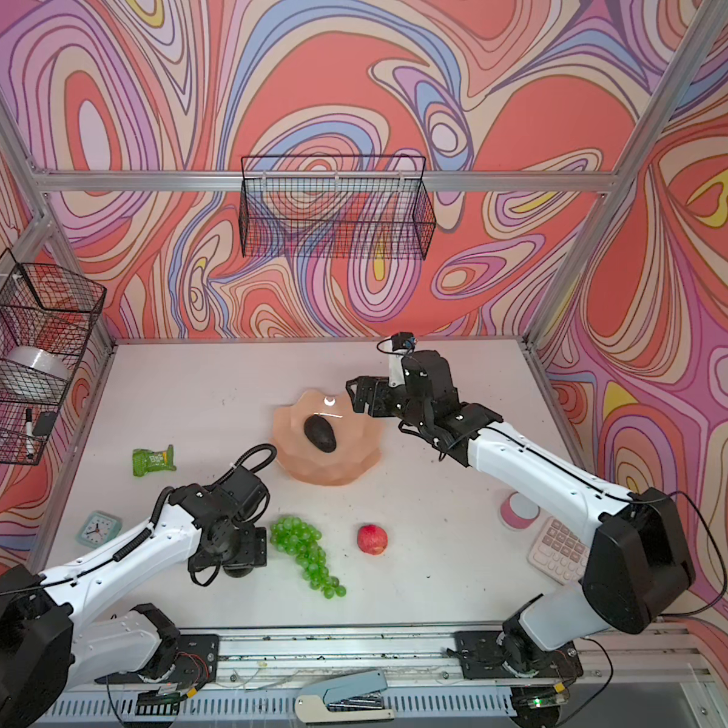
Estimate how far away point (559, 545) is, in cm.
86.3
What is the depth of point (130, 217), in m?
0.997
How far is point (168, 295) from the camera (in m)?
1.167
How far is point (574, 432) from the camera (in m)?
1.102
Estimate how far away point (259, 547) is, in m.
0.755
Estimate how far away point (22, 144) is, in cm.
85.2
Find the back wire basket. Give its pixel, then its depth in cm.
(363, 207), 100.0 cm
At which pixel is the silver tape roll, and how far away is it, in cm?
(24, 372), 70.8 cm
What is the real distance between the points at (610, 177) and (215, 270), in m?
0.890
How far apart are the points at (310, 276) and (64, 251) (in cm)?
57.7
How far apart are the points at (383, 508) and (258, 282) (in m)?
0.628
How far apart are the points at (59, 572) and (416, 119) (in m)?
0.946
